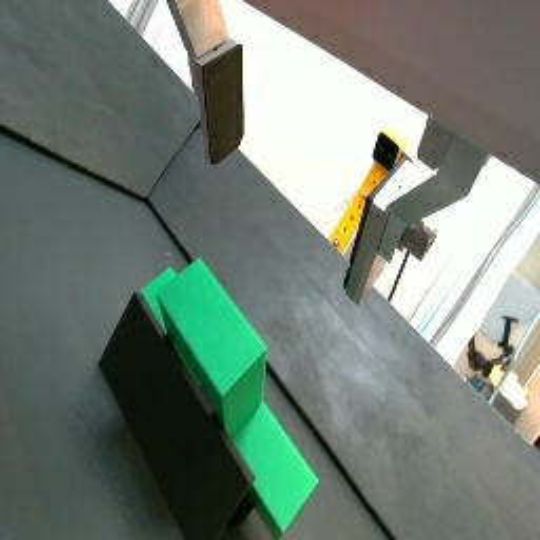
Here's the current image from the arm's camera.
Measured from the camera, point (22, 490) is 0.145 m away.
Relative to the camera, point (186, 39) sits at a depth of 0.131 m.
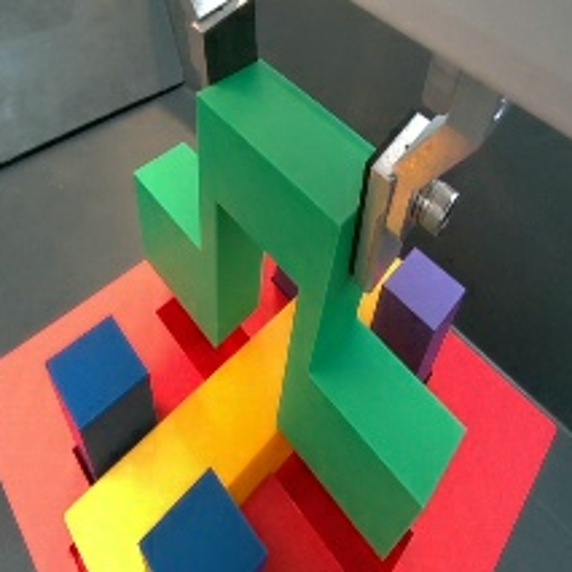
Measured from the camera, point (492, 514) is 0.208 m away.
Relative to the camera, point (4, 562) sits at a depth of 0.222 m.
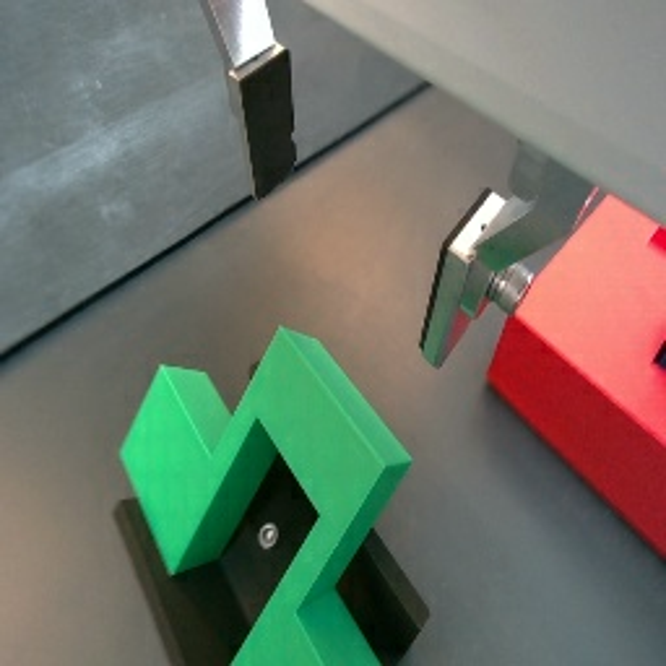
Measured from the camera, point (329, 331) is 0.286 m away.
Relative to the camera, point (383, 240) sits at a depth of 0.330 m.
